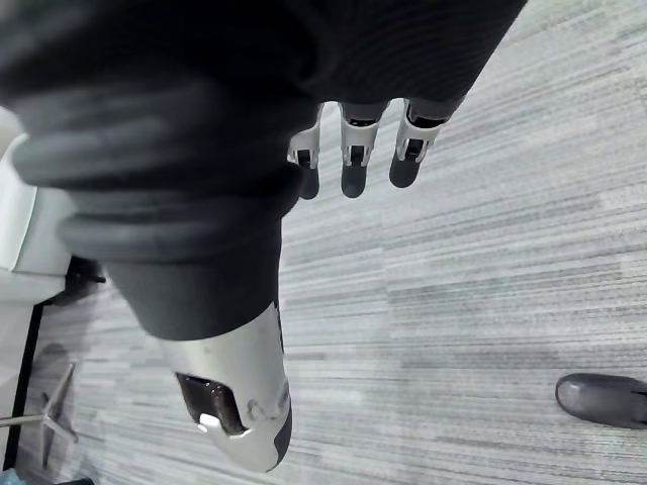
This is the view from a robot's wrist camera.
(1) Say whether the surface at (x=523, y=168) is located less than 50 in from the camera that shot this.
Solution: Yep.
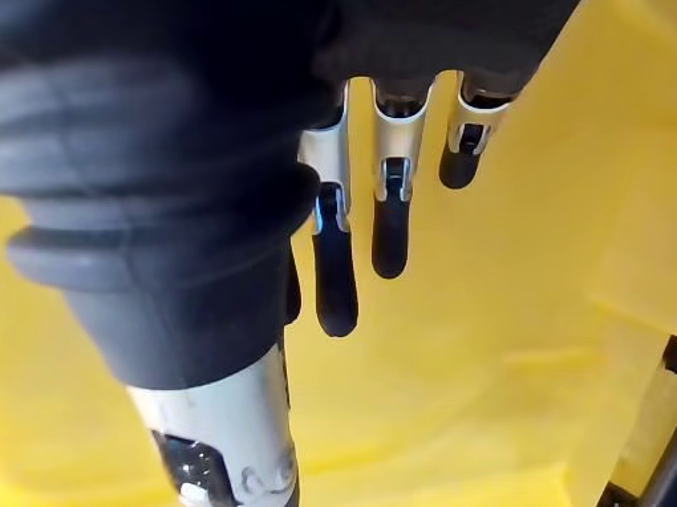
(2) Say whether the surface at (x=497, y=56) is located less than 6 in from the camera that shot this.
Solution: Yep.
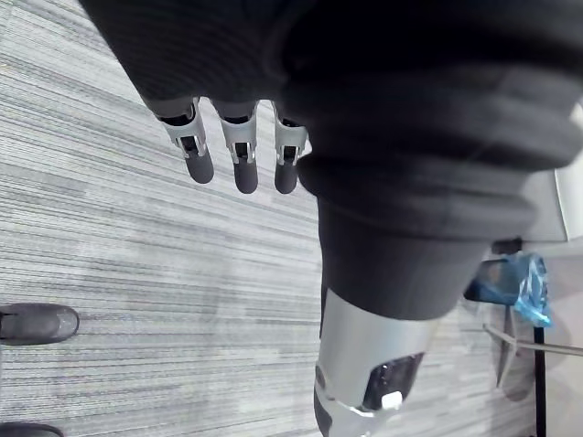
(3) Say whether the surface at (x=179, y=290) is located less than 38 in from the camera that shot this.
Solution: Yep.
